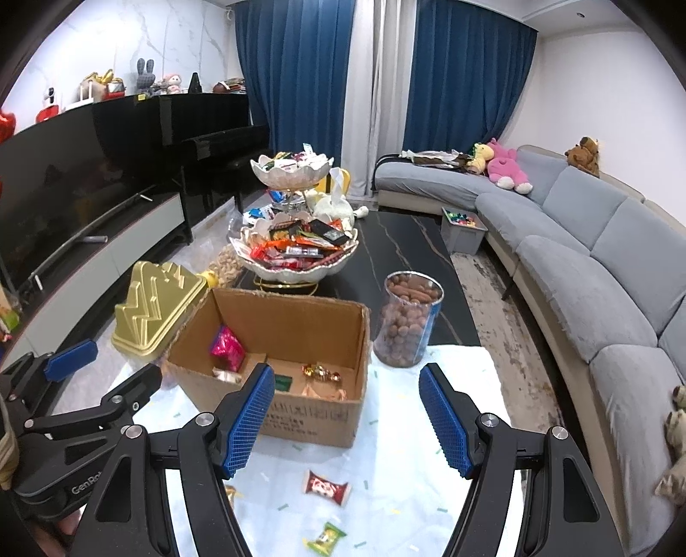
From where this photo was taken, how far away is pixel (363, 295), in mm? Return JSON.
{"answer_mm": 610}
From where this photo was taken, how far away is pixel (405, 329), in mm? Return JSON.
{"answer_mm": 404}
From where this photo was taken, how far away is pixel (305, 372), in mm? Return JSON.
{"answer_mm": 401}
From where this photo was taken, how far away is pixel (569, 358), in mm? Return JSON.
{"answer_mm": 679}
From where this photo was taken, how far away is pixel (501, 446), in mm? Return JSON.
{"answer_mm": 62}
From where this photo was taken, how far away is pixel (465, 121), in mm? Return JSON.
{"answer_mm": 1992}
